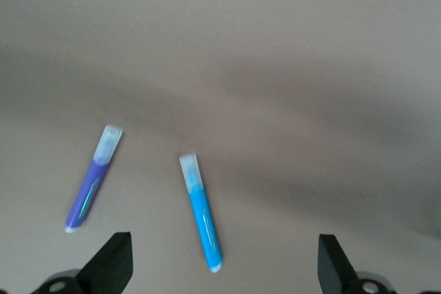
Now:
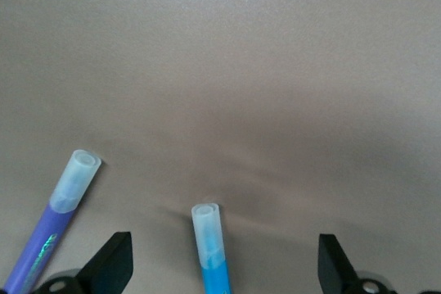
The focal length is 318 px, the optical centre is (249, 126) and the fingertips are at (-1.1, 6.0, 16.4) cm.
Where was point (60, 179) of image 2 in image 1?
[98, 144]
